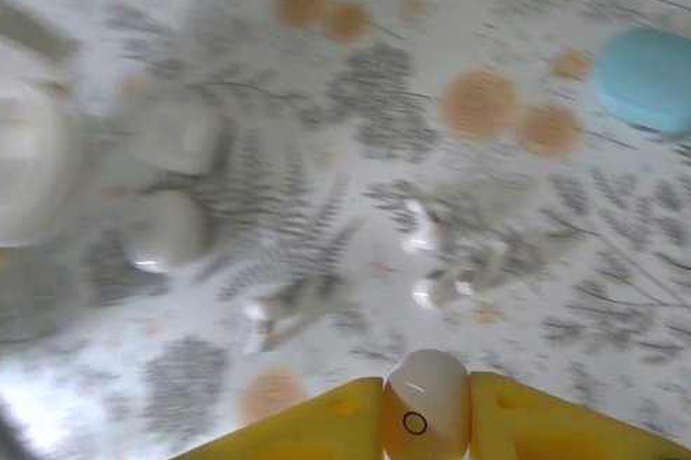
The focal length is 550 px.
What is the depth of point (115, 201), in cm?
36.0
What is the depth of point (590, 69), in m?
0.28
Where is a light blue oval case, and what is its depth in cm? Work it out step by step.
Location: (662, 82)
Endpoints: (648, 126), (674, 35)
Size in pixels = √((674 − 648)² + (126 − 35)²) = 95 px
Real size ≈ 4.3 cm
Distance = focal length × real size ÷ size in pixels = 550 × 4.3 ÷ 95 = 24.9 cm
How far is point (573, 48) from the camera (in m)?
0.29
